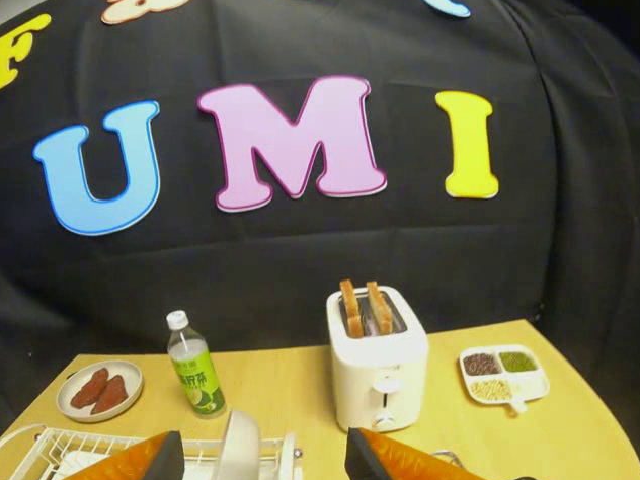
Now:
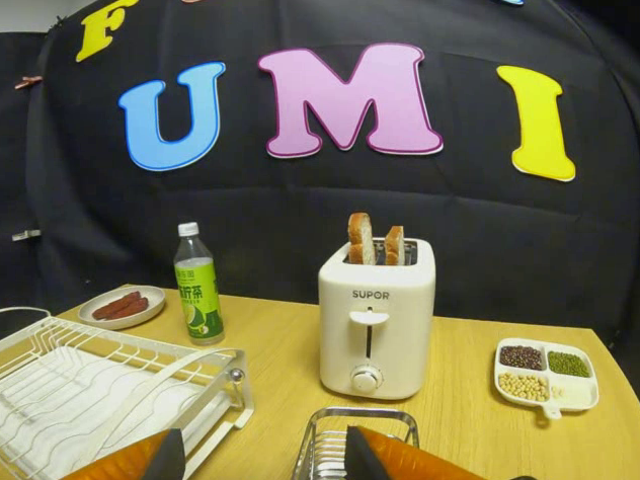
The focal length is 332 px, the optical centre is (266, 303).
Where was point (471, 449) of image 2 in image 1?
[466, 450]
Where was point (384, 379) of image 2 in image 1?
[397, 418]
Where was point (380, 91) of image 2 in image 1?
[328, 132]
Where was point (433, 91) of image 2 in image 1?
[377, 126]
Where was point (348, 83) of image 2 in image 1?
[296, 124]
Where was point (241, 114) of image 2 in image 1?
[181, 163]
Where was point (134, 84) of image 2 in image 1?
[50, 130]
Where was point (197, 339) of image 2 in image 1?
[205, 415]
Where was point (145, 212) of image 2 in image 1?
[84, 279]
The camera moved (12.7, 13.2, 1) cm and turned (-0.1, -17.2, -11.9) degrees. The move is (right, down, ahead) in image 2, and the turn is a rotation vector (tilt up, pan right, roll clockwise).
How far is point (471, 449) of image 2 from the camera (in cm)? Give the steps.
In image 1: (466, 450)
Lens distortion: too large to triangulate
Depth by eye ≈ 24.9 cm
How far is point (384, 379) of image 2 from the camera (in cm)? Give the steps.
In image 1: (397, 418)
Lens distortion: too large to triangulate
Depth by eye ≈ 32.4 cm
